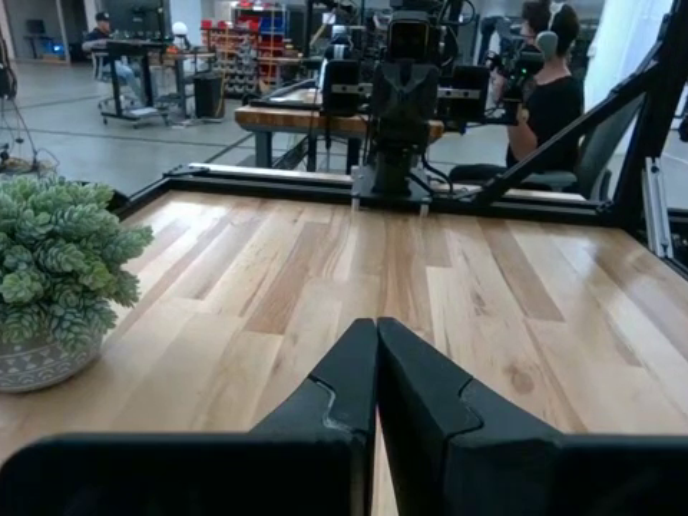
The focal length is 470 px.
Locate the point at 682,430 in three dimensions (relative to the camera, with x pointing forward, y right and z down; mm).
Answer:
(326, 240, 123)

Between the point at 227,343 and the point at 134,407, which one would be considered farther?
the point at 227,343

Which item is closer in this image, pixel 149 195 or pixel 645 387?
pixel 645 387

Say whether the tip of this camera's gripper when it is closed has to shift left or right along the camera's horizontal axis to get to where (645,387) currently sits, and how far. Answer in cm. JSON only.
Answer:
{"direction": "right", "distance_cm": 23.1}

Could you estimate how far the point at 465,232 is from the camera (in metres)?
0.667

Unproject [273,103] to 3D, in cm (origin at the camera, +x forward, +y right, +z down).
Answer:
(189.4, -28.9, -62.8)

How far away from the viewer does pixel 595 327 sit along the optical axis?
449mm

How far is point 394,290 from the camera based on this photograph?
0.495m

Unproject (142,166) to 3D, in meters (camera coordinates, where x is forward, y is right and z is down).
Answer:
(3.760, -1.638, -0.740)

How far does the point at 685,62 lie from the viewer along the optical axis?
618 millimetres

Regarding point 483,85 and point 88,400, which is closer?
point 88,400

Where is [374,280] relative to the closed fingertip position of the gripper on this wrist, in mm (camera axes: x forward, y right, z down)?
(404, 24, 5)

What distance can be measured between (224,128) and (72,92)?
1.921m

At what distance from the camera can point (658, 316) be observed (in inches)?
18.81

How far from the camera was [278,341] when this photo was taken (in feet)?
1.310

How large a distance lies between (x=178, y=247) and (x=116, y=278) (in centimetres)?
24.5

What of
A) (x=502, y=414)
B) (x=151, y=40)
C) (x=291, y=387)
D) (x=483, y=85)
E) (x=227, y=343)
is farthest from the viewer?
(x=151, y=40)

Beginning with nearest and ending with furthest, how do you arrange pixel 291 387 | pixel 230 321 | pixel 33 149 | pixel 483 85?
pixel 291 387
pixel 230 321
pixel 483 85
pixel 33 149

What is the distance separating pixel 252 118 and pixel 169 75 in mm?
4385

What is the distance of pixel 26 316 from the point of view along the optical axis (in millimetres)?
275

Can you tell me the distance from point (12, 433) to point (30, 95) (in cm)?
616.0

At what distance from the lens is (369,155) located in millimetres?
763

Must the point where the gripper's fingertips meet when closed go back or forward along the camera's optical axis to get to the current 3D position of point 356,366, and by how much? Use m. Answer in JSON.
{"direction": "back", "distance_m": 0.031}

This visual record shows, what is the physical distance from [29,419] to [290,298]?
0.235 metres

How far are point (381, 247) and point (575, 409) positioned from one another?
31.4 cm

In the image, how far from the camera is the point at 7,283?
10.38 inches

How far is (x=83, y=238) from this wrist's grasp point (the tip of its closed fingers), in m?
0.266
